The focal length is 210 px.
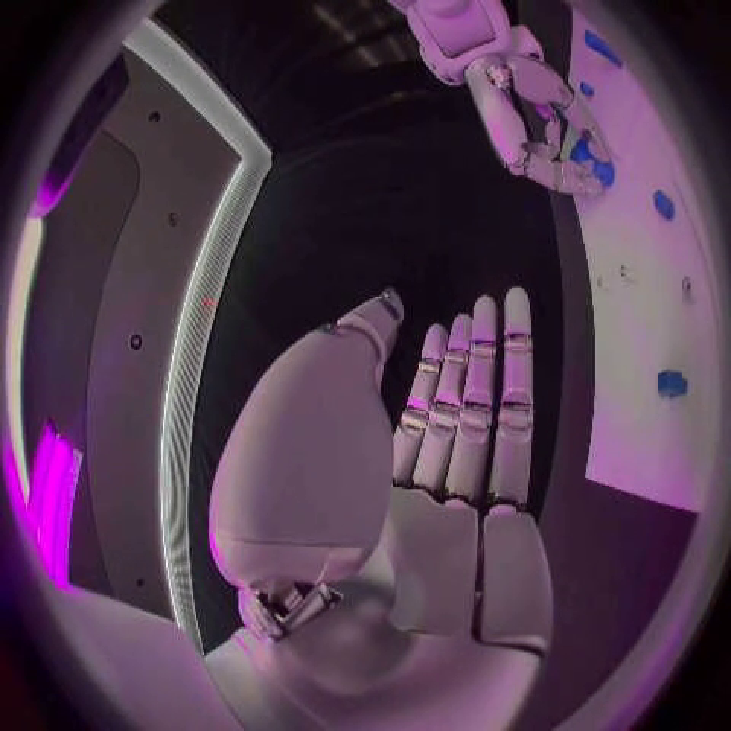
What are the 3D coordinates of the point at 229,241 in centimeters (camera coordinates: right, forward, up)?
(-83.8, 98.2, 59.3)

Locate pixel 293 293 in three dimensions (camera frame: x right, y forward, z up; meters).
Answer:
(-0.282, 0.718, 0.214)

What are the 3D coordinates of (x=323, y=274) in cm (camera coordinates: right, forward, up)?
(-15.7, 67.1, 24.7)

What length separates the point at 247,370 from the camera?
0.753 m

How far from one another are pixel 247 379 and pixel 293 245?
48.2 cm

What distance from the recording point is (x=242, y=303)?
0.856 meters

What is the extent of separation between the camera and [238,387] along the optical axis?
0.763 metres

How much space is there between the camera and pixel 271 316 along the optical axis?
2.441 feet

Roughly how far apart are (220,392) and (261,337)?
0.342 meters

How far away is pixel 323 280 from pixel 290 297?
0.501 feet

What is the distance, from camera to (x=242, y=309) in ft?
2.770

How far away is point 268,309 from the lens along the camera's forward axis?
0.760 meters

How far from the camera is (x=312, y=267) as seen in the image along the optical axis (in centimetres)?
70.2

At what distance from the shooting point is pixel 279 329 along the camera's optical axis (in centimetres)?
71.2

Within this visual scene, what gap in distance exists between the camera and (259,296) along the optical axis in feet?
2.653
